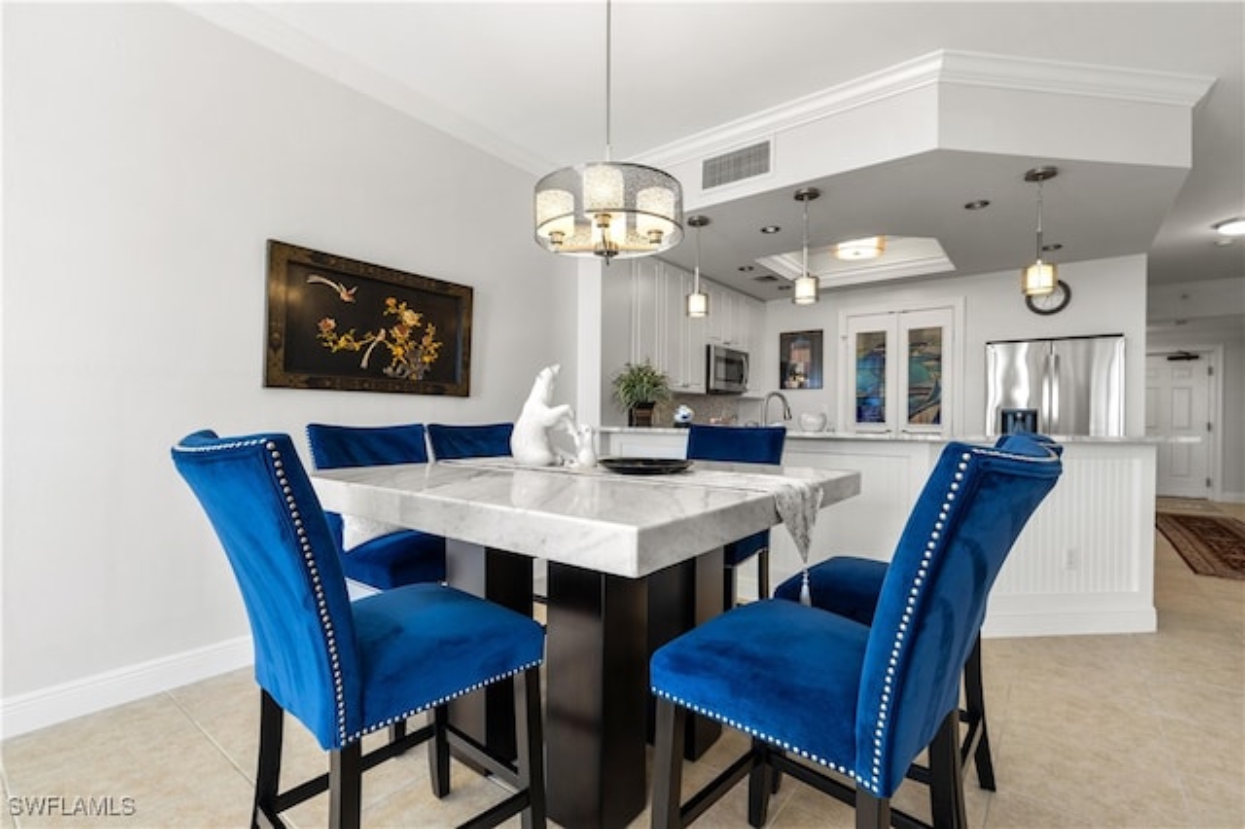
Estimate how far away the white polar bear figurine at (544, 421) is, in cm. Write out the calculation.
Edges: (547, 366), (546, 466)
Physical size: about 34.2 cm
Apparent size = sqrt((547 - 546)^2 + (466 - 366)^2) = 100 px
Focal length: about 590 px
Distance = focal length * physical size / apparent size = 590 * 34.2 / 100 = 201.8 cm
